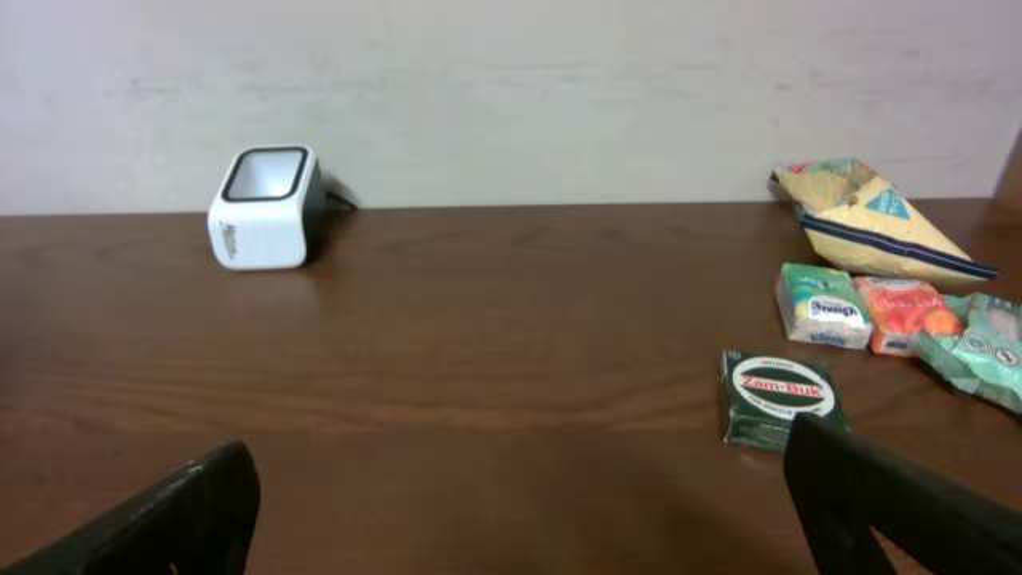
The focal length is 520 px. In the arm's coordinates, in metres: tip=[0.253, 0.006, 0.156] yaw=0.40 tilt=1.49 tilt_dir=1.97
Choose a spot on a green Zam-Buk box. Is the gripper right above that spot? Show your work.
Green Zam-Buk box: at (778, 388)
Going straight down, the gripper lands: below the picture
Offset right in the picture ≈ 0.161 m
Offset up in the picture ≈ 0.174 m
Picture right, in the arm's axes = (cos(yaw), sin(yaw)) = (cos(0.40), sin(0.40)) = (0.921, 0.389)
Picture up, in the arm's axes = (-sin(yaw), cos(yaw)) = (-0.389, 0.921)
Move = offset right · picture right + offset up · picture up = 0.161 · (0.921, 0.389) + 0.174 · (-0.389, 0.921) = (0.081, 0.223) m
Goal = tip + move = (0.253, 0.006) + (0.081, 0.223) = (0.334, 0.229) m
Length of the move = √(0.081² + 0.223²) = 0.237 m
Lined up (within 0.02 m)? 0.237 ≥ 0.02, so no
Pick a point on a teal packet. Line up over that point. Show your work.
Teal packet: at (974, 360)
Going straight down, the gripper lands: below the picture
Offset right in the picture ≈ 0.297 m
Offset up in the picture ≈ 0.199 m
Picture right, in the arm's axes = (cos(yaw), sin(yaw)) = (cos(0.40), sin(0.40)) = (0.921, 0.389)
Picture up, in the arm's axes = (-sin(yaw), cos(yaw)) = (-0.389, 0.921)
Move = offset right · picture right + offset up · picture up = 0.297 · (0.921, 0.389) + 0.199 · (-0.389, 0.921) = (0.196, 0.299) m
Goal = tip + move = (0.253, 0.006) + (0.196, 0.299) = (0.449, 0.305) m
Length of the move = √(0.196² + 0.299²) = 0.358 m
Lined up already (within 0.02 m)? 0.358 ≥ 0.02, so no
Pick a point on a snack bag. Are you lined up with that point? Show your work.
Snack bag: at (871, 233)
Going straight down, the gripper lands: below the picture
Offset right in the picture ≈ 0.283 m
Offset up in the picture ≈ 0.308 m
Picture right, in the arm's axes = (cos(yaw), sin(yaw)) = (cos(0.40), sin(0.40)) = (0.921, 0.389)
Picture up, in the arm's axes = (-sin(yaw), cos(yaw)) = (-0.389, 0.921)
Move = offset right · picture right + offset up · picture up = 0.283 · (0.921, 0.389) + 0.308 · (-0.389, 0.921) = (0.141, 0.394) m
Goal = tip + move = (0.253, 0.006) + (0.141, 0.394) = (0.394, 0.400) m
Length of the move = √(0.141² + 0.394²) = 0.418 m
Lined up (within 0.02 m)? 0.418 ≥ 0.02, so no
